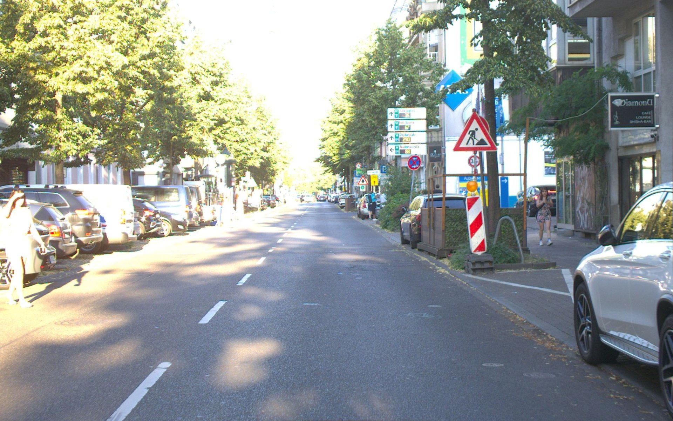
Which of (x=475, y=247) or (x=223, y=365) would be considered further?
(x=475, y=247)

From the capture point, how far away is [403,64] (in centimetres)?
5917

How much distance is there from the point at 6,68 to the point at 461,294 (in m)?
19.0

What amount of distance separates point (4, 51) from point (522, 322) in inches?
884

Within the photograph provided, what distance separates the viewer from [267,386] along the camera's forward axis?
9.39 m

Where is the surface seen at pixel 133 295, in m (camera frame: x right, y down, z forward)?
(-3.04, 1.35, 18.22)

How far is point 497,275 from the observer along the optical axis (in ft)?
71.0

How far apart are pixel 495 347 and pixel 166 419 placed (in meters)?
4.79

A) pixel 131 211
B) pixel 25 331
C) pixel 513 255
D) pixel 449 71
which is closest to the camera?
pixel 25 331

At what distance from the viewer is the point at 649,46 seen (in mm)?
28487

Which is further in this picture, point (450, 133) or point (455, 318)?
point (450, 133)

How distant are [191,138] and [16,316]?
149 feet

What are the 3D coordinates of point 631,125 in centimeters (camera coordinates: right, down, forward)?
(643, -173, 2597)

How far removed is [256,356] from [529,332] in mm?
3784

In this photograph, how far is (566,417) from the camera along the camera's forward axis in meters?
8.34

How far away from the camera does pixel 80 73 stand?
32.3m

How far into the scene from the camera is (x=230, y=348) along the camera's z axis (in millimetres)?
11614

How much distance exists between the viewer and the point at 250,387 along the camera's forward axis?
9320mm

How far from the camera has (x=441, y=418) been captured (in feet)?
27.0

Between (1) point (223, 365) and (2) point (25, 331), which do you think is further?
(2) point (25, 331)

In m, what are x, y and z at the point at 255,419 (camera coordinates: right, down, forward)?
(-0.53, 1.43, 8.14)

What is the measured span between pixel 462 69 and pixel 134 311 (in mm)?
54940

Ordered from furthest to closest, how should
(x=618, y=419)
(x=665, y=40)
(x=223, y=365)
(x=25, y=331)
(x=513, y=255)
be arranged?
(x=665, y=40)
(x=513, y=255)
(x=25, y=331)
(x=223, y=365)
(x=618, y=419)
